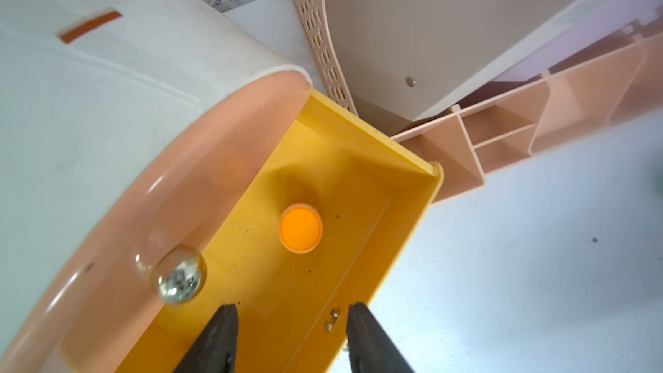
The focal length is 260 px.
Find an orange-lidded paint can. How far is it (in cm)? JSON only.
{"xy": [300, 228], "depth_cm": 18.8}
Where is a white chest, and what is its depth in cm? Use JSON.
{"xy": [50, 102], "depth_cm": 8.5}
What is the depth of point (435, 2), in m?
0.164
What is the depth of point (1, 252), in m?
0.074
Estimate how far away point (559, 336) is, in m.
0.285
